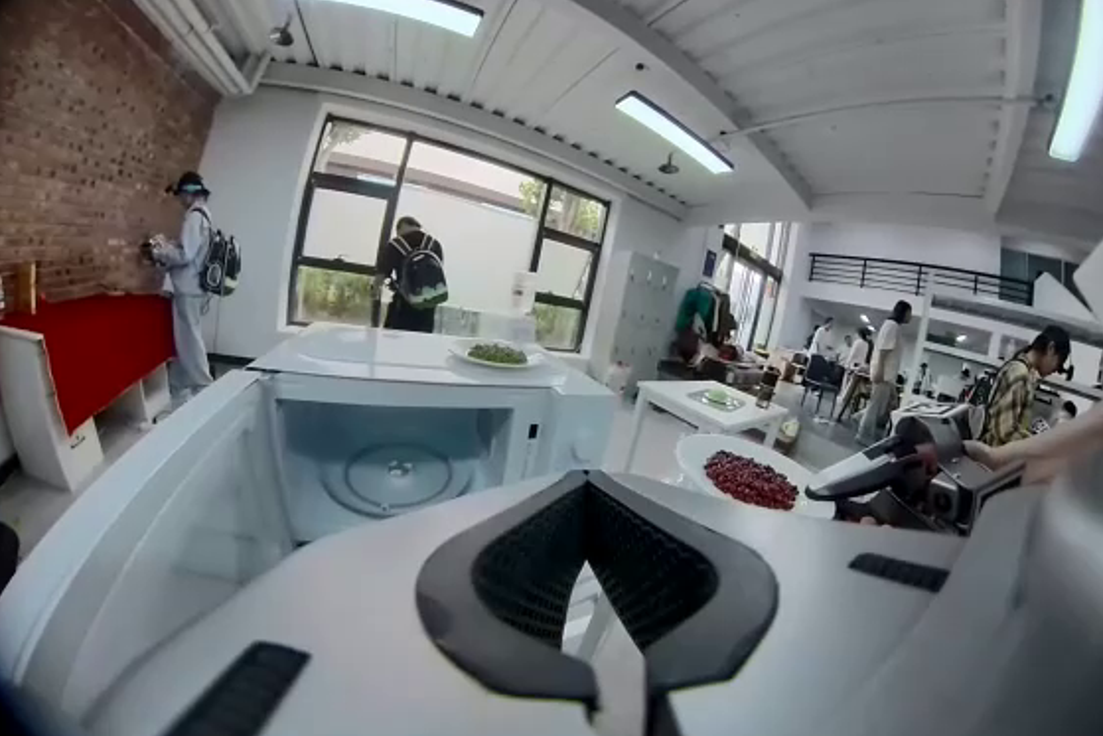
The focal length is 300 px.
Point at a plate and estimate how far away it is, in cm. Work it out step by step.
Location: (466, 346)
Edge pixels: (452, 350), (542, 357)
Size in pixels = sqrt((542 - 452)^2 + (357 - 350)^2) = 90 px
True size ≈ 14.6 cm
Depth = focal length * true size / size in pixels = 300 * 14.6 / 90 = 48.7 cm
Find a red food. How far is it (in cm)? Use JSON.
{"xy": [736, 476], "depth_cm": 24.5}
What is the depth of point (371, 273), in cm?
270.6
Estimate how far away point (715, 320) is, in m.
4.386
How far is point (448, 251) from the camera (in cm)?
310.5
